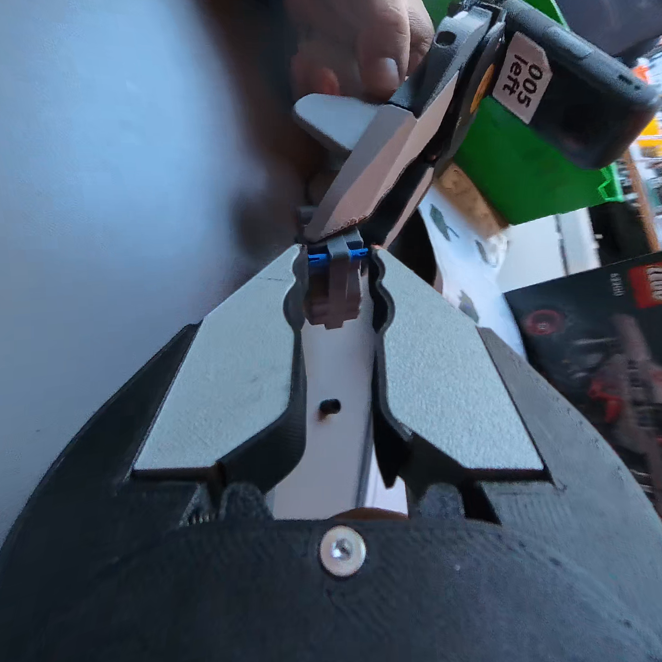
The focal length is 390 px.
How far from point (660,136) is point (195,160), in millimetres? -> 2409 millimetres.
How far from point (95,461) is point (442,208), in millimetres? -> 307 millimetres.
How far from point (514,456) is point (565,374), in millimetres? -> 263 millimetres.
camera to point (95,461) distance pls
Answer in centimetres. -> 7 centimetres.
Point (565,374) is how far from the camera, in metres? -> 0.29 metres.
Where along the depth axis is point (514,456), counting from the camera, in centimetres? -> 7 centimetres.
